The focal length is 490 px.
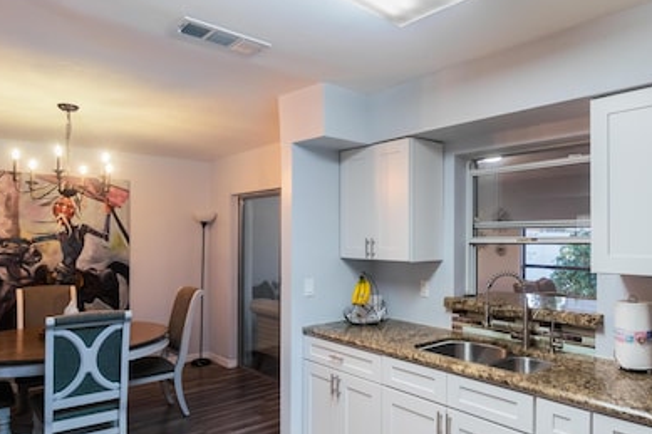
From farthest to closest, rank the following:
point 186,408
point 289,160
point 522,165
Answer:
point 186,408
point 289,160
point 522,165

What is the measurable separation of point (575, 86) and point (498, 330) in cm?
142

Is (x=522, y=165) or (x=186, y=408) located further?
(x=186, y=408)

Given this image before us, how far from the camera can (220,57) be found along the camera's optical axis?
270 cm

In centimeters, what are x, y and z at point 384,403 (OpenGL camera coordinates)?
(32, -100, -259)

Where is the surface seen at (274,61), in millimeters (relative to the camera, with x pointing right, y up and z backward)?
(-255, 827, -2708)

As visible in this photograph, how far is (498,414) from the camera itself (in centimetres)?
197

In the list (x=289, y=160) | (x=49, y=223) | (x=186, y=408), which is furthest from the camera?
(x=49, y=223)

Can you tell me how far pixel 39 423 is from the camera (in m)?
3.45

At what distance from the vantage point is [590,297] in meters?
2.38

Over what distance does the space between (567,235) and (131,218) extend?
14.8 ft

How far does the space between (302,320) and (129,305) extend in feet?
9.65

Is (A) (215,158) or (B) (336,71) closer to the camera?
(B) (336,71)

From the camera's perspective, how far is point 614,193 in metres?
1.90

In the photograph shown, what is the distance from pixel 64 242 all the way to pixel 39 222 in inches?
10.9

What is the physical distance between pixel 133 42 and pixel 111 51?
188 millimetres

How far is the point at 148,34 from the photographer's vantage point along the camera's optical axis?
7.97 feet

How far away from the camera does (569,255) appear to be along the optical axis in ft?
8.29

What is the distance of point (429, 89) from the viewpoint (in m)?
2.80

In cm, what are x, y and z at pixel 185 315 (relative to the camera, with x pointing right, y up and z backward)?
(-116, -85, -440)

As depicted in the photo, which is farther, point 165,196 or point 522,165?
point 165,196

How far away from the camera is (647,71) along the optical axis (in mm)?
1825

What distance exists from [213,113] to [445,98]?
1.86 m
